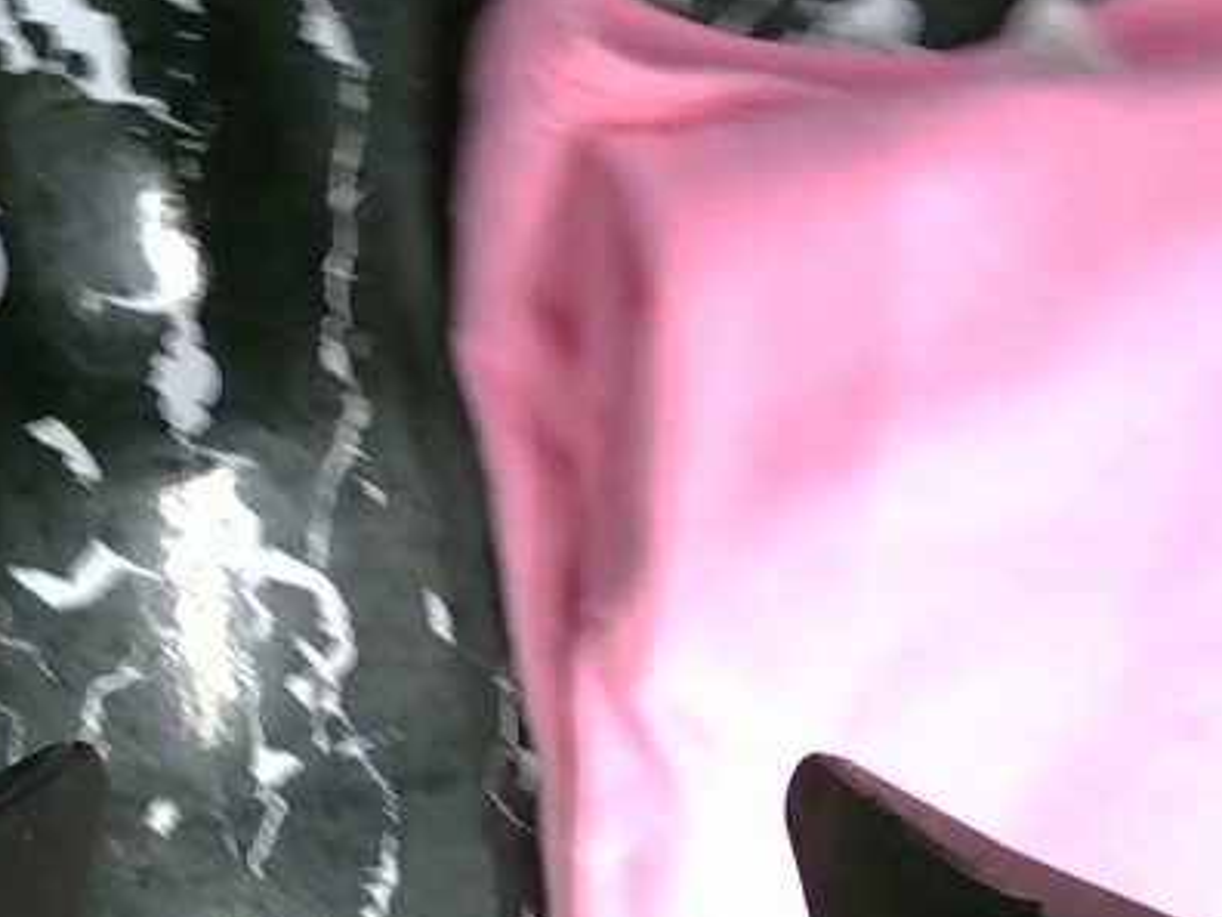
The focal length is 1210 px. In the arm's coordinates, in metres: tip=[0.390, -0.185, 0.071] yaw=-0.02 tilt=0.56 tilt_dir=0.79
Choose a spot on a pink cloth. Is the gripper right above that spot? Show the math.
Pink cloth: at (961, 418)
Where the gripper would land: (304, 589)
Gap right in the picture ≈ 0.091 m
Gap up in the picture ≈ 0.031 m
Picture right, in the arm's axes = (cos(yaw), sin(yaw)) = (cos(-0.02), sin(-0.02)) = (1.000, -0.020)
Picture up, in the arm's axes = (-sin(yaw), cos(yaw)) = (0.020, 1.000)
Move = gap right × picture right + gap up × picture up = 0.091 × (1.000, -0.020) + 0.031 × (0.020, 1.000) = (0.092, 0.029) m
Target = tip + move = (0.390, -0.185) + (0.092, 0.029) = (0.482, -0.156) m
Distance to move = √(0.092² + 0.029²) = 0.096 m
Lined up (within 0.02 m)? 0.096 ≥ 0.02, so no
